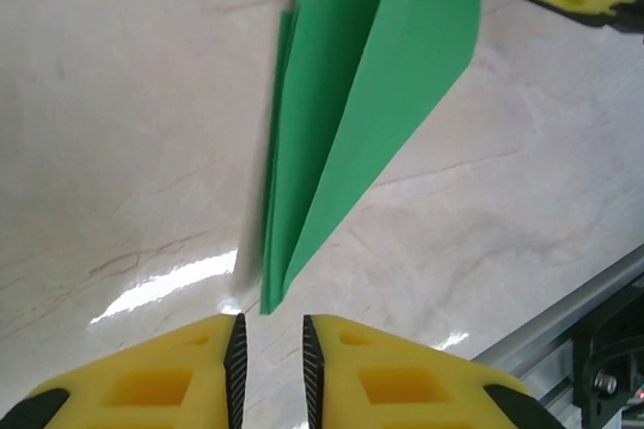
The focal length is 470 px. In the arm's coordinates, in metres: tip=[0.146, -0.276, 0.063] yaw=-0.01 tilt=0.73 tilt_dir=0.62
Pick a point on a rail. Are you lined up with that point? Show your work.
Rail: pixel (576, 313)
Going straight down, the gripper lands at: (174, 280)
Gap right in the image ≈ 0.253 m
Gap up in the image ≈ -0.066 m
Image right, in the arm's axes = (cos(yaw), sin(yaw)) = (cos(-0.01), sin(-0.01)) = (1.000, -0.010)
Image up, in the arm's axes = (-sin(yaw), cos(yaw)) = (0.010, 1.000)
Move = gap right × image right + gap up × image up = 0.253 × (1.000, -0.010) + (-0.066) × (0.010, 1.000) = (0.252, -0.069) m
Target = tip + move = (0.146, -0.276) + (0.252, -0.069) = (0.398, -0.345) m
Distance to move = √(0.252² + (-0.069)²) = 0.261 m
Lined up (within 0.02 m)? 0.261 ≥ 0.02, so no
